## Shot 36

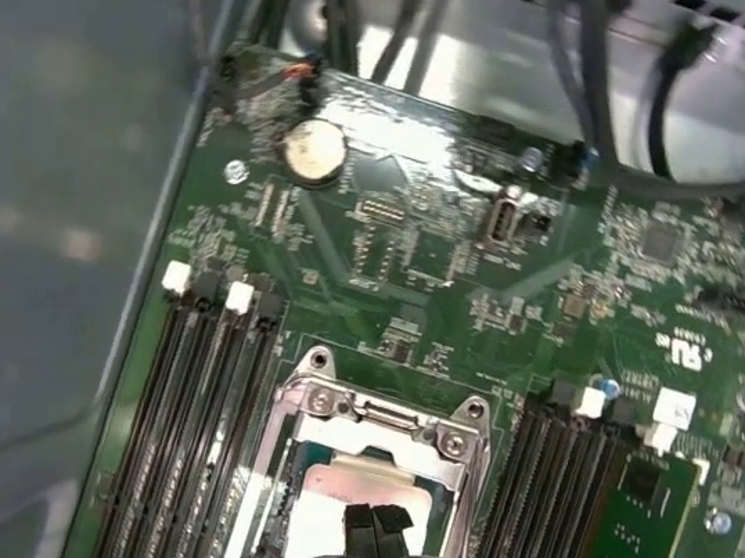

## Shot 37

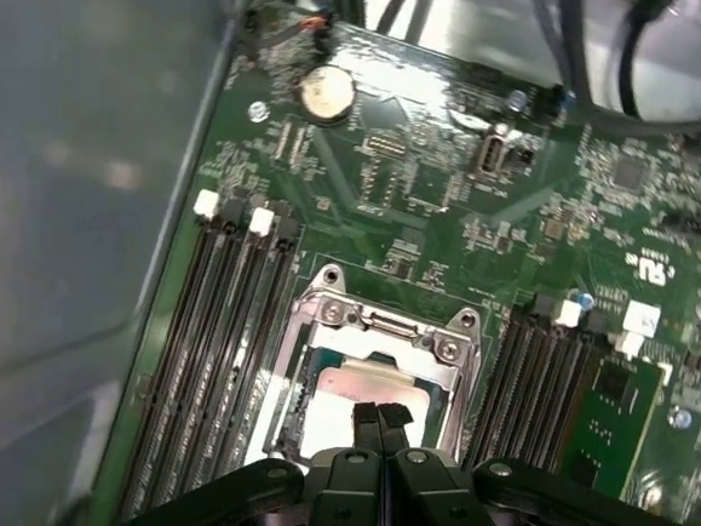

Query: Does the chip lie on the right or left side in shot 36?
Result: right
